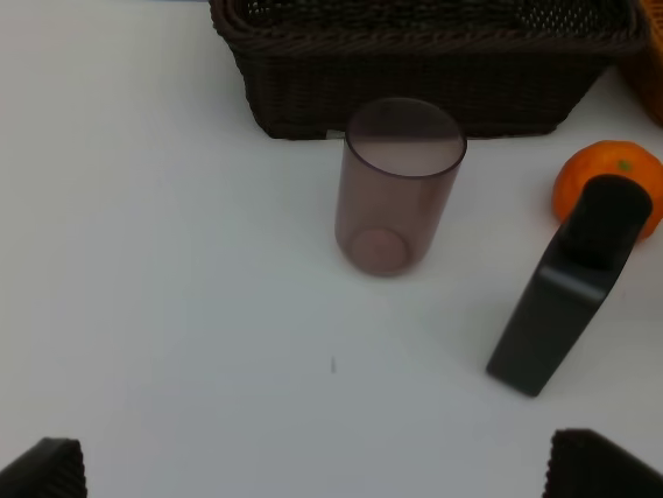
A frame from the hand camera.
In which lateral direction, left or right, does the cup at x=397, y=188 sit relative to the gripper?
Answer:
It's right for the cup at x=397, y=188.
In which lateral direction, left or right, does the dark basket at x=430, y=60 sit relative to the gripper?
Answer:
It's right for the dark basket at x=430, y=60.
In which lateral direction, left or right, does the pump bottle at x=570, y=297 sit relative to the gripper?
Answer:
It's right for the pump bottle at x=570, y=297.
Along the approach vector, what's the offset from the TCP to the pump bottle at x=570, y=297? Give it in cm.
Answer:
Roughly 20.6 cm.
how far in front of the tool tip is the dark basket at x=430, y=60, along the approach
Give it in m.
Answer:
0.371 m in the pointing direction.
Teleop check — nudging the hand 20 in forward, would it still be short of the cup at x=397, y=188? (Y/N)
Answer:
N
